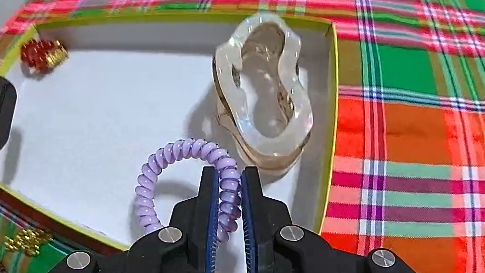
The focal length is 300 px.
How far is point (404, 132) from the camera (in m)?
0.152
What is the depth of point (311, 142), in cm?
15.8
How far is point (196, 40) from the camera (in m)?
0.209
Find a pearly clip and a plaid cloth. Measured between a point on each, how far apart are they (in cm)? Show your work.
Pearly clip: at (262, 34), depth ≈ 16.8 cm
Plaid cloth: at (436, 177), depth ≈ 13.1 cm
Difference across the image ≈ 12.6 cm
Depth difference = 16.8 - 13.1 = 3.7 cm
Distance = sqrt(difference across the image^2 + depth difference^2) = sqrt(12.6^2 + 3.7^2) = 13.1 cm
